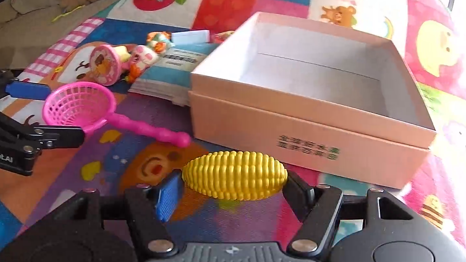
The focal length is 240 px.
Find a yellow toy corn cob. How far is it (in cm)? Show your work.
Position in the image: (234, 178)
Opposite edges: (181, 174), (287, 177)
Size in the image = √((287 - 181)² + (177 - 174)²) = 106 px
Real size ≈ 5.3 cm
Distance = focal length × real size / size in the image = 240 × 5.3 / 106 = 12.0 cm
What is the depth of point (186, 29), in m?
0.41
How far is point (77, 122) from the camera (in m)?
0.21
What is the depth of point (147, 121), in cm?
24.3
